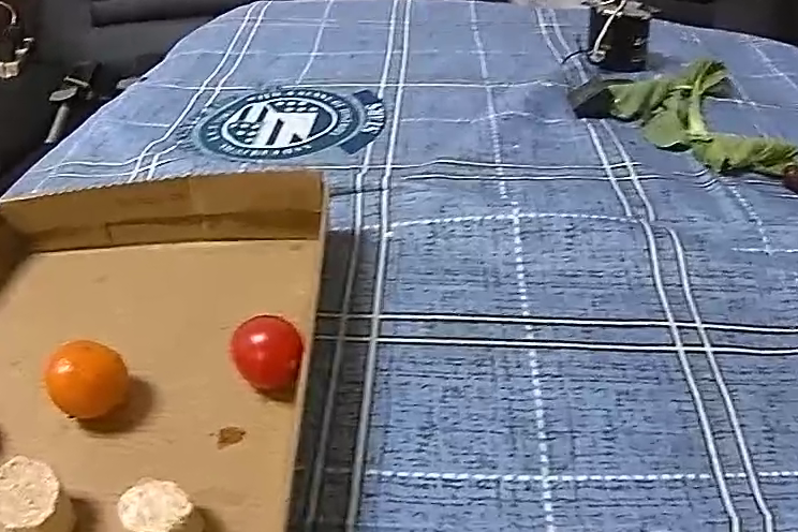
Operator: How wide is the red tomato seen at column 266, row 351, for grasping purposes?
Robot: about 32 mm
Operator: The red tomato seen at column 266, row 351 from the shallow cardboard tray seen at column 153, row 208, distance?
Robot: about 140 mm
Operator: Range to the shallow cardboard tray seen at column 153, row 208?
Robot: about 335 mm
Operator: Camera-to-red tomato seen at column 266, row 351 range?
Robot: about 255 mm
